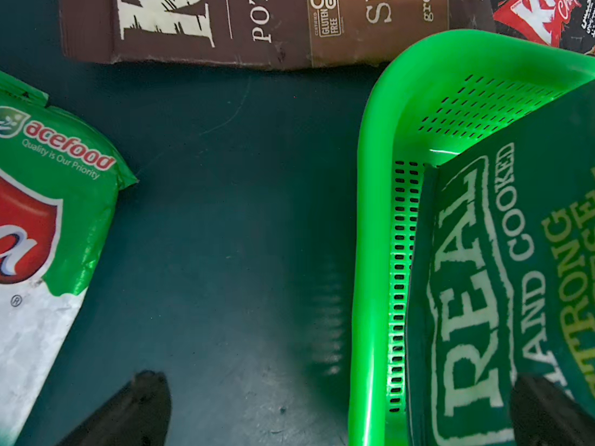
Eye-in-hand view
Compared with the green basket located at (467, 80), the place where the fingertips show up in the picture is lower.
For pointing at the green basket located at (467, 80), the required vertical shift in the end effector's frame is up.
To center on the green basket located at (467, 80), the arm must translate right.
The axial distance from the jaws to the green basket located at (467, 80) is 6 inches.
